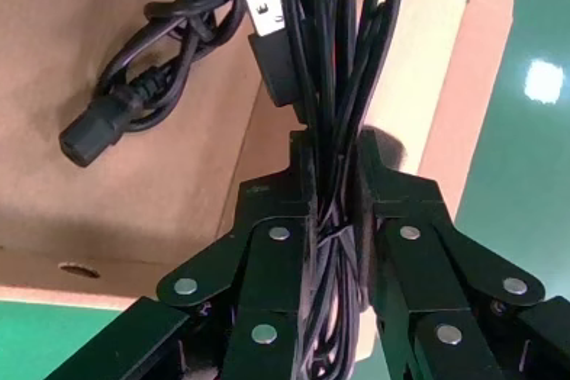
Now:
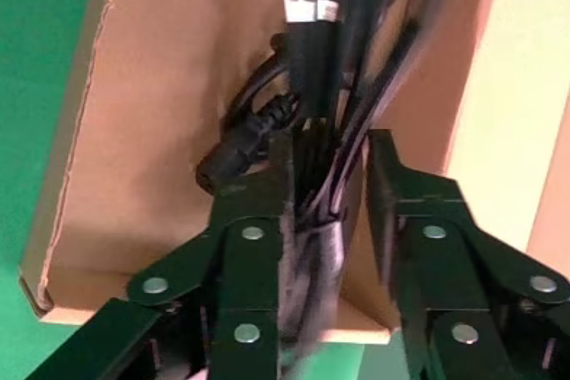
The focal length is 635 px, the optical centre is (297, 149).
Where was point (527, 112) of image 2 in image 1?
[413, 100]
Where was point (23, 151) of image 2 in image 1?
out of view
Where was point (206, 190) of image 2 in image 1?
[73, 161]
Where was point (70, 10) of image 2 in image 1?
out of view
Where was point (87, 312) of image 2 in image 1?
out of view
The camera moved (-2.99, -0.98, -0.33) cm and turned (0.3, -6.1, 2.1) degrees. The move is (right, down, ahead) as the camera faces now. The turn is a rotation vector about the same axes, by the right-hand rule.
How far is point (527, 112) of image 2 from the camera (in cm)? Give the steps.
Same point in image 1: (413, 100)
Lens distortion: small
Without the rotation = (413, 100) rotated by (-0.3, 6.1, -2.1) degrees = (483, 97)
Shift in x = 483 - 527 = -44 px
Pixels from centre = 483 - 297 = 186 px
Depth = (focal length * move right - pixels from centre * move ahead) / shift = (635 * (-2.99) - 186 * (-0.33)) / (-44) = (-1898.65 - (-61.38)) / (-44) = -1837.27 / (-44) = 41.8 cm
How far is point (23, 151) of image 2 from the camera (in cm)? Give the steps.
Same point in image 1: out of view, so can't triangulate
Depth by eye: about 26.9 cm
